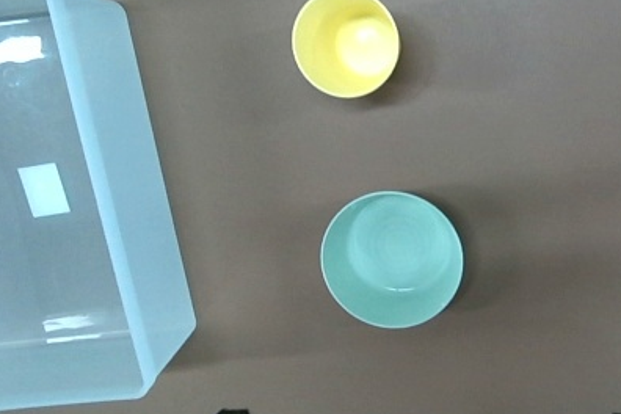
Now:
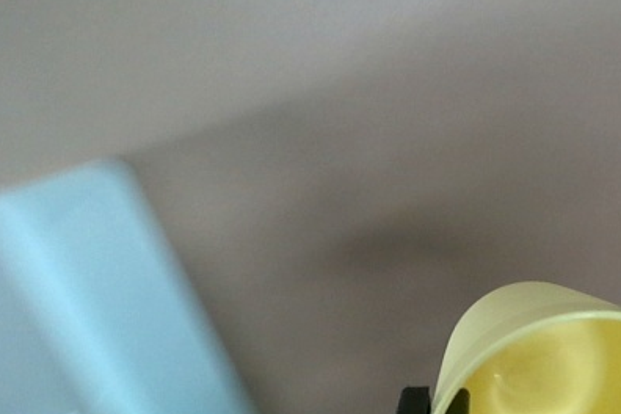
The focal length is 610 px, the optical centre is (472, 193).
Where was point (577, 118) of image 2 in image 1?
[404, 36]
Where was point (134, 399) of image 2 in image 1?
[85, 108]
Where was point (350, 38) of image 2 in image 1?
out of view
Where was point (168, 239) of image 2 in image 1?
[140, 57]
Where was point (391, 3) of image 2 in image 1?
out of view
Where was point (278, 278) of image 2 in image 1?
[200, 99]
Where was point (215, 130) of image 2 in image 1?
out of view
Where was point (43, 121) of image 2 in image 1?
out of view
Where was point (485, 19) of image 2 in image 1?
out of view
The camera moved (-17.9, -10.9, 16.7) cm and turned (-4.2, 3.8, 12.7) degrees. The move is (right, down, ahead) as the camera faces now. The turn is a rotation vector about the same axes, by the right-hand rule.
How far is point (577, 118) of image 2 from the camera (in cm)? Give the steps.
Same point in image 1: (404, 36)
Lens distortion: small
With the camera's turn undone = (404, 36) rotated by (4.2, -3.8, -12.7) degrees = (322, 10)
Parallax in x = 322 - 577 = -255 px
Pixels from centre = 322 - 472 = -150 px
Depth = (focal length × move right - pixels from centre × move ahead) / parallax = (610 × (-17.9) - (-150) × 16.7) / (-255) = (-10919 - (-2505)) / (-255) = -8414 / (-255) = 33.0 cm
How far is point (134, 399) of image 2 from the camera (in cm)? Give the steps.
Same point in image 1: (85, 108)
Lens distortion: small
With the camera's turn undone = (85, 108) rotated by (4.2, -3.8, -12.7) degrees = (7, 154)
Parallax in y = 154 - 399 = -245 px
Pixels from centre = 154 - 193 = -39 px
Depth = (focal length × move down - pixels from centre × move ahead) / parallax = (610 × (-10.9) - (-39) × 16.7) / (-245) = (-6649 - (-651.3)) / (-245) = -5997.7 / (-245) = 24.5 cm
